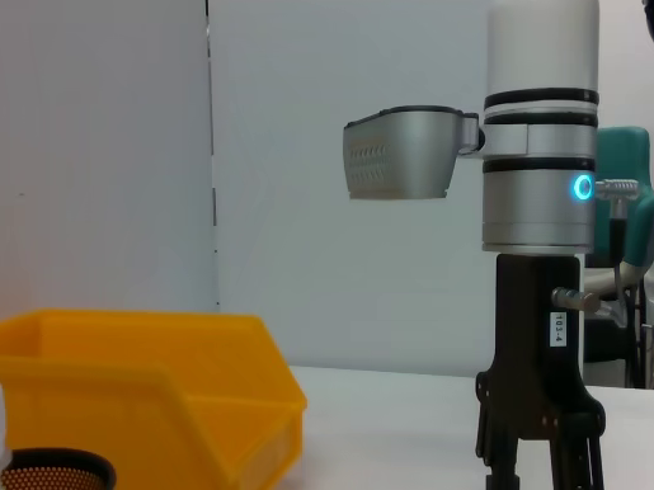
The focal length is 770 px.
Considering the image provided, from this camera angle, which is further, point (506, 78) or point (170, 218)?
point (170, 218)

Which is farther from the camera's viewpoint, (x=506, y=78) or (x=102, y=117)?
(x=102, y=117)

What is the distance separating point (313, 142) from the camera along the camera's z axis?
2.772ft

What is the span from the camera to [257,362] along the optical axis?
542 millimetres

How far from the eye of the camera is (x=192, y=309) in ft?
2.77

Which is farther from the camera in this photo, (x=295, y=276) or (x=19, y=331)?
(x=295, y=276)

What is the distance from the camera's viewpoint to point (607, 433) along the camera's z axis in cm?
64.5

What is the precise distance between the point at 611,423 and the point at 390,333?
25.3cm

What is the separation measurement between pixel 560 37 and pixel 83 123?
16.22 inches

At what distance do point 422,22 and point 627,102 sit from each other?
173.5cm

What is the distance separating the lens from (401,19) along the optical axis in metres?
0.80

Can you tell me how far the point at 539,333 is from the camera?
405 millimetres

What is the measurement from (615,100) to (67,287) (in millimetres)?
2073

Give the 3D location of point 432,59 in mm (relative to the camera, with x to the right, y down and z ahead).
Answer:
(108, -191, 800)

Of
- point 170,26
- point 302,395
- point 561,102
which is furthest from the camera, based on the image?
point 170,26

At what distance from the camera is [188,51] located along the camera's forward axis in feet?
2.71

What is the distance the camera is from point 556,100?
391mm

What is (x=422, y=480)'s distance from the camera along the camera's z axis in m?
0.56

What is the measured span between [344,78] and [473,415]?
373 mm

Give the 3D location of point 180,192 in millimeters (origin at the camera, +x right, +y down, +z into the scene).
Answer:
(-154, -56, 813)

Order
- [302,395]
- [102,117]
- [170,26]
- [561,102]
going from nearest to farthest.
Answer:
[561,102] → [302,395] → [102,117] → [170,26]

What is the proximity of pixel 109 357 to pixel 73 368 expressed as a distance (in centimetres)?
13.9

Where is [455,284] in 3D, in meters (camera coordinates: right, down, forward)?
(0.135, 0.042, 0.820)
